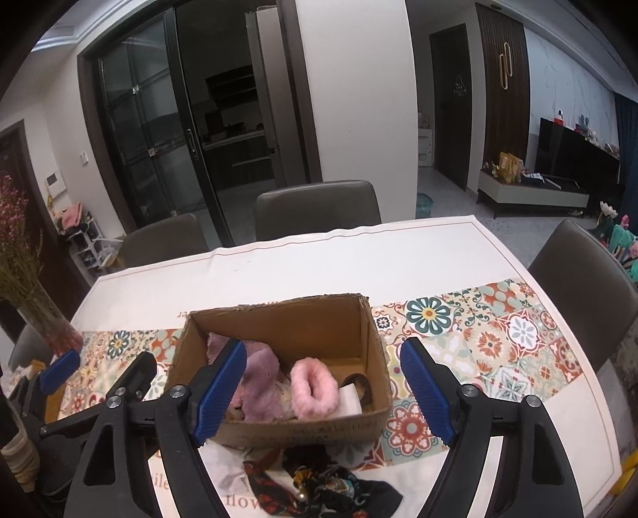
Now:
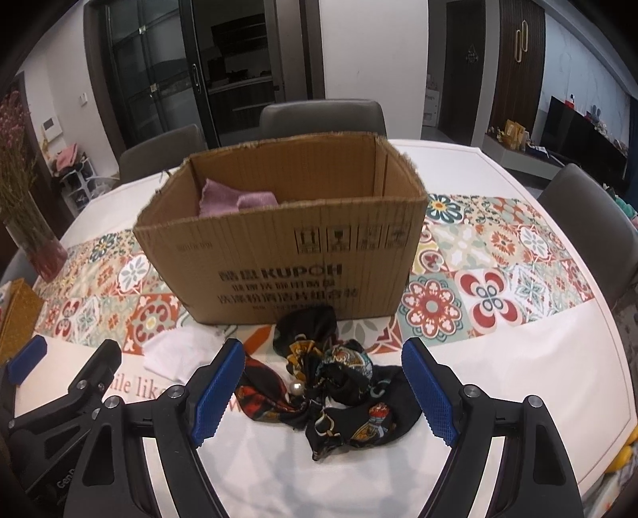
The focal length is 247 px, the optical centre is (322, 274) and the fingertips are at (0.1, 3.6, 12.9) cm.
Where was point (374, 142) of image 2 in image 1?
[358, 303]
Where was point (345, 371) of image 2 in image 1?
[334, 495]
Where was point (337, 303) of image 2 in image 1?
[329, 438]
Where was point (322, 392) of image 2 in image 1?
[320, 501]
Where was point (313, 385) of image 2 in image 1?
[313, 497]
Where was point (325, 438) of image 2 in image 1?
out of view
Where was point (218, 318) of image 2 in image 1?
[236, 443]
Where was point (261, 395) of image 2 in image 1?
[276, 502]
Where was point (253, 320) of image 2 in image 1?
[265, 446]
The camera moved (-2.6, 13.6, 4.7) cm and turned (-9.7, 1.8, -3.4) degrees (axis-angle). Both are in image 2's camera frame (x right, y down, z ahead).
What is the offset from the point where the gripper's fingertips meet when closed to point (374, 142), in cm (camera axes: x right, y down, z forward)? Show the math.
Match in image 1: (358, 303)
Lens distortion: too large to triangulate
Depth by eye ≈ 25.2 cm
Right of the camera ≈ 6.0 cm
Down from the camera ≈ -15.4 cm
Offset = (right, down, depth) - fingertips = (6.0, -15.4, 25.2) - (0.1, 3.6, 12.9) = (5.9, -19.0, 12.3) cm
Between the fingers? no
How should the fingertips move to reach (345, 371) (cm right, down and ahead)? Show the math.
Match in image 1: (334, 495)
Lens distortion: too large to triangulate
Depth by eye ≈ 18.6 cm
Right of the camera ≈ 1.8 cm
Down from the camera ≈ 7.7 cm
Offset = (right, down, depth) - fingertips = (1.8, 7.7, 18.6) - (0.1, 3.6, 12.9) = (1.7, 4.1, 5.7) cm
Between the fingers? no
